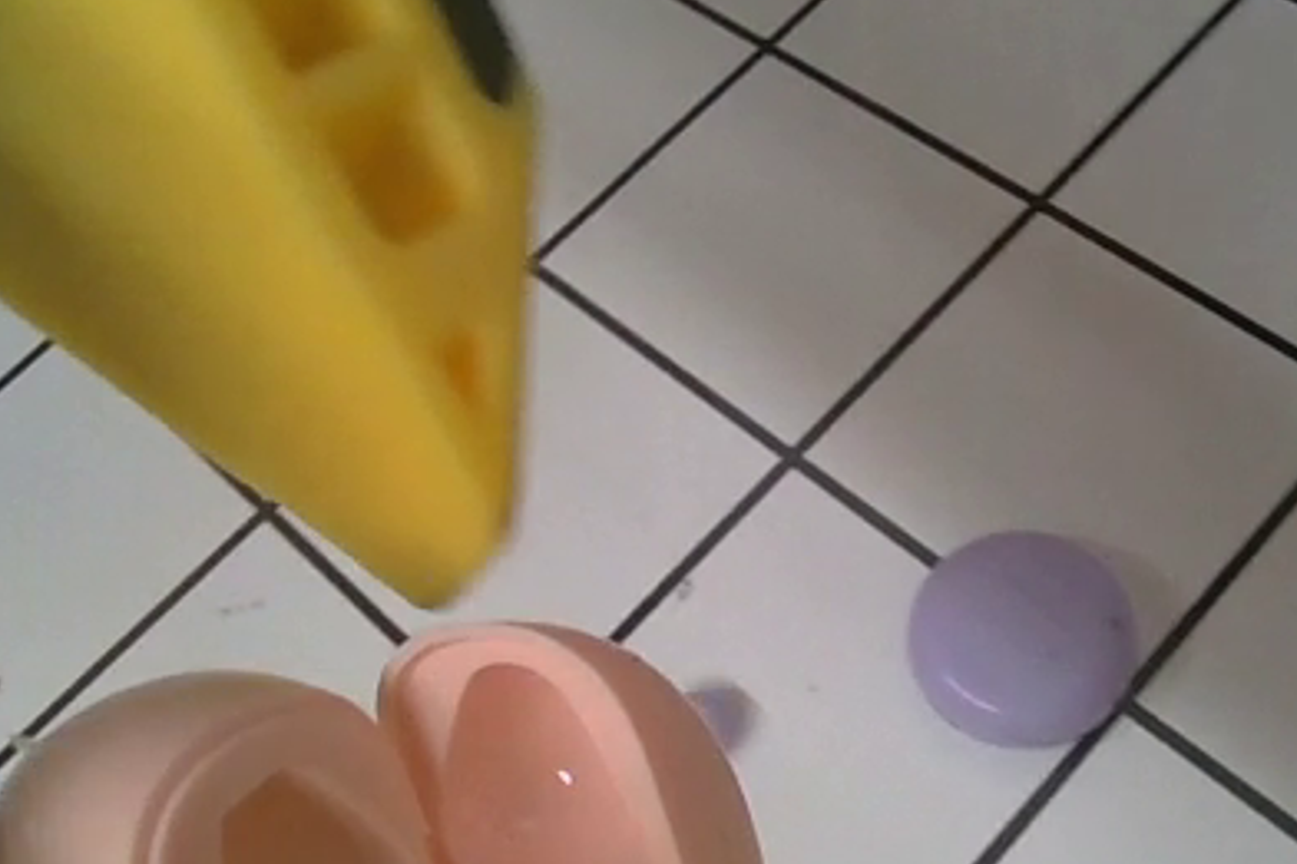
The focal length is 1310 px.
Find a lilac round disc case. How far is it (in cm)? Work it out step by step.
Location: (1024, 637)
Opposite edges: (908, 640), (1136, 640)
Size in the image = 1136 - 908 = 228 px
Actual size ≈ 4.9 cm
Distance from the camera = focal length · actual size / size in the image = 1310 · 4.9 / 228 = 28.2 cm
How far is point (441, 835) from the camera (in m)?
0.090
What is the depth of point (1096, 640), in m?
0.279
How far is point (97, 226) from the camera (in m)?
0.100
